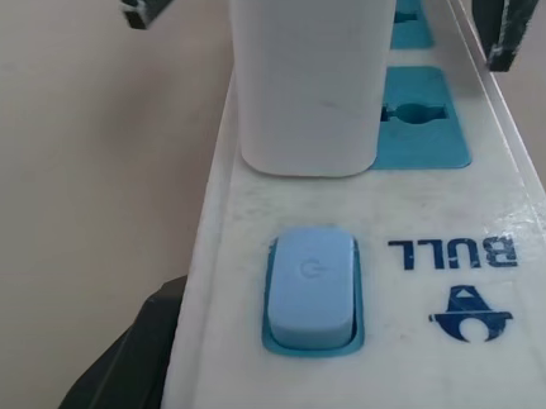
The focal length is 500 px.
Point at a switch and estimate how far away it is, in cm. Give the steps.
Position in the image: (312, 300)
Opposite edges: (269, 288), (354, 288)
Size in pixels = 354 - 269 = 85 px
Physical size ≈ 1.1 cm
Depth = focal length * physical size / size in pixels = 500 * 1.1 / 85 = 6.5 cm
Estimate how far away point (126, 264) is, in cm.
11.5
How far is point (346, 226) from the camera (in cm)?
7.9
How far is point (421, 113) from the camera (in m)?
0.100
